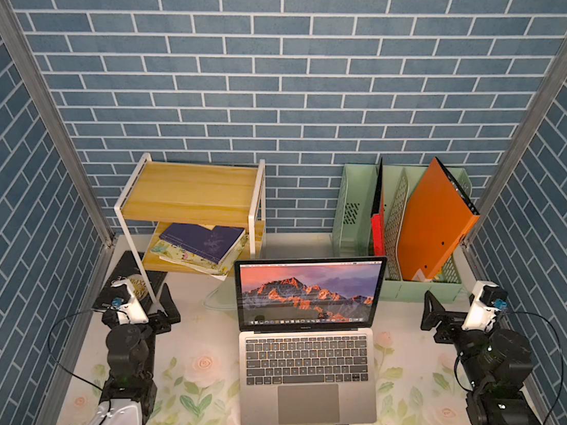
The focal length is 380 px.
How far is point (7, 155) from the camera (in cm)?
80.2
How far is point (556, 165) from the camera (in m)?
0.890
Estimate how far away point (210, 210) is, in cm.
81.3
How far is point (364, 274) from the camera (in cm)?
76.2
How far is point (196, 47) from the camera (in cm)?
83.2
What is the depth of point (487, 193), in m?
1.125
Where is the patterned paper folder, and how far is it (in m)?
(401, 193), 1.060 m
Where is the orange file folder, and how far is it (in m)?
(443, 222), 0.863 m
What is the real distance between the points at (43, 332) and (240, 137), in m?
0.697
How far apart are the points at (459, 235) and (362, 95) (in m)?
0.404
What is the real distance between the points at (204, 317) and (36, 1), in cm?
78.3
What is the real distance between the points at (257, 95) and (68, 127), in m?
0.497
